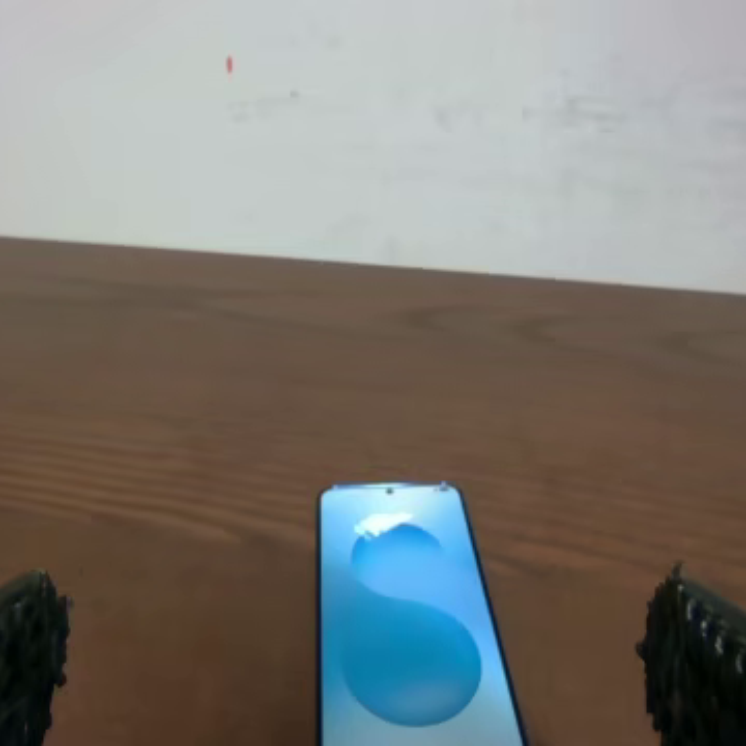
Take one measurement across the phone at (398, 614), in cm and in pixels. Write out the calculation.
Real size ≈ 7.2 cm
Endpoints: (320, 614), (492, 614)
Apparent size = 492 − 320 = 172 px
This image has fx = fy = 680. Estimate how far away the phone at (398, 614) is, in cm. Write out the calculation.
Depth = focal length × real size ÷ apparent size = 680 × 7.2 ÷ 172 = 28.5 cm
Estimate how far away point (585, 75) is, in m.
0.52
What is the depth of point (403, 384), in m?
0.45
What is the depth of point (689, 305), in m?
0.57
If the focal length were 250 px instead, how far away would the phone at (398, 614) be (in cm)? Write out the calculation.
Depth = focal length × real size ÷ apparent size = 250 × 7.2 ÷ 172 = 10.5 cm
